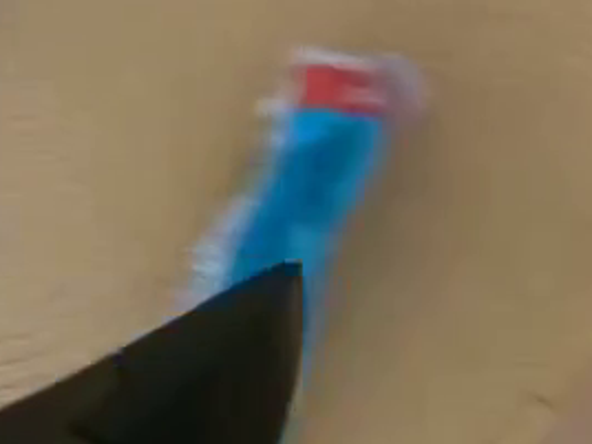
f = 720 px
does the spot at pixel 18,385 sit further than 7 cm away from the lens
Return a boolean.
true
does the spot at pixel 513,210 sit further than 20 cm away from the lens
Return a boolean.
false
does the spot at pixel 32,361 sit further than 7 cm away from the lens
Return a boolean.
true
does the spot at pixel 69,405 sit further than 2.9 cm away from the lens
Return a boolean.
true
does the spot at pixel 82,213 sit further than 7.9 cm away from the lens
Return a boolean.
true
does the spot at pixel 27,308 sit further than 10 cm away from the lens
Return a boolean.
true
